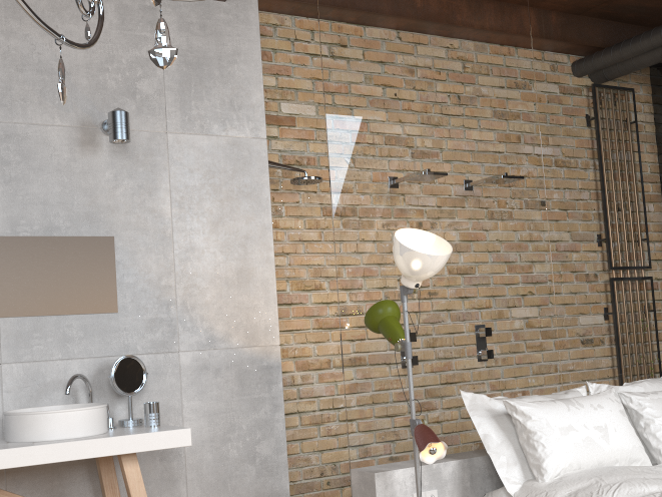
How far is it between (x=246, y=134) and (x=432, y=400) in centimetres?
172

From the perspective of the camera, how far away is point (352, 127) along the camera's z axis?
4420 mm

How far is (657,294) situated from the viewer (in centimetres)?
541

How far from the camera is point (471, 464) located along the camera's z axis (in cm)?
428

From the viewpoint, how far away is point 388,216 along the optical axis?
4461mm

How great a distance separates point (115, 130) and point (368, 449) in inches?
76.4

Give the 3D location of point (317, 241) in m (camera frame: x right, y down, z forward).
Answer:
(-0.08, -0.04, 5.47)

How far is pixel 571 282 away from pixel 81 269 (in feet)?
8.81

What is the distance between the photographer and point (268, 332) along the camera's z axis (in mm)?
4744

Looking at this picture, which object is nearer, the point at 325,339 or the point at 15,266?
the point at 15,266

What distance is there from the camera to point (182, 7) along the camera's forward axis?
186 inches

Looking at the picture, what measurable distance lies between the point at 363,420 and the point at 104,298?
1387 millimetres

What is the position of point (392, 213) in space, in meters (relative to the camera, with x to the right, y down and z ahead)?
(0.31, -0.17, 4.48)

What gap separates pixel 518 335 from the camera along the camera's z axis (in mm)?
4802

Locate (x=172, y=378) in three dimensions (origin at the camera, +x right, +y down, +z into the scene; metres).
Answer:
(-0.80, 0.65, 4.44)

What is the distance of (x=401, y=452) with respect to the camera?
4326 millimetres

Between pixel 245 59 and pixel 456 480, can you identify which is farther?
pixel 245 59

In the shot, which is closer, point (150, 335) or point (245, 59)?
point (150, 335)

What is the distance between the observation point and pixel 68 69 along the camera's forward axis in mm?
4371

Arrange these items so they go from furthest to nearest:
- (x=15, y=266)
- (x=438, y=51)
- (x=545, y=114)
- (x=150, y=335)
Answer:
(x=545, y=114), (x=438, y=51), (x=150, y=335), (x=15, y=266)

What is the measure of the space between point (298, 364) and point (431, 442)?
1.65 meters

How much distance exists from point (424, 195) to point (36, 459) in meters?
2.27

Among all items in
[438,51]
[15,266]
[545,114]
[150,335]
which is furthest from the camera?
[545,114]
